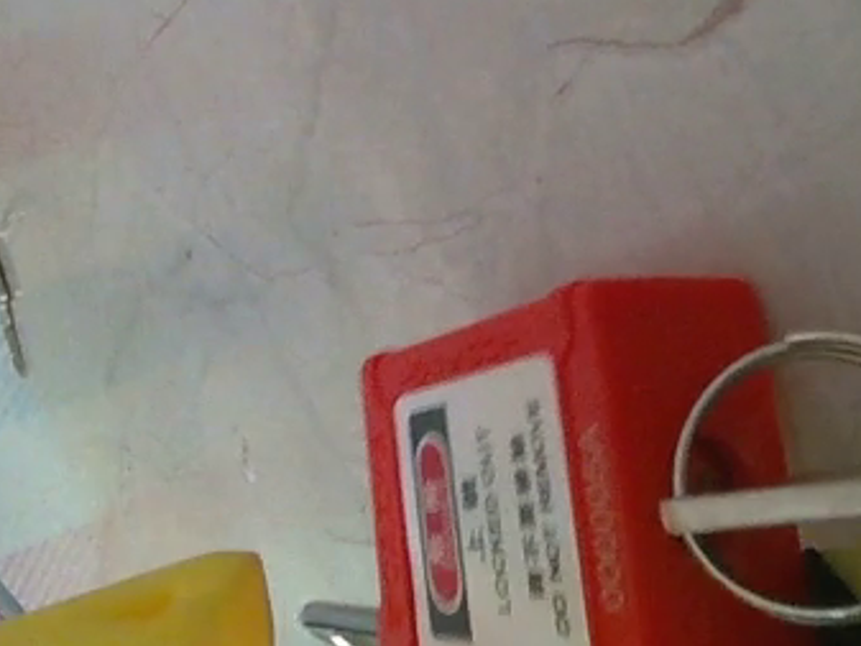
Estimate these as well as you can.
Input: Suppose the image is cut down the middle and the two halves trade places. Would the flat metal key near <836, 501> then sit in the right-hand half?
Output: No
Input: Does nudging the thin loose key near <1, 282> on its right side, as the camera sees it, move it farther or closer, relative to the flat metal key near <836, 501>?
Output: Farther
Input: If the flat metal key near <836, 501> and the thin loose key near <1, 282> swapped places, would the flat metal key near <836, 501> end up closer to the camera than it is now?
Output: No
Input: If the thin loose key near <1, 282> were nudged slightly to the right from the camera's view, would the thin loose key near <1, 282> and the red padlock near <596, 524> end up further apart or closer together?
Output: Closer together
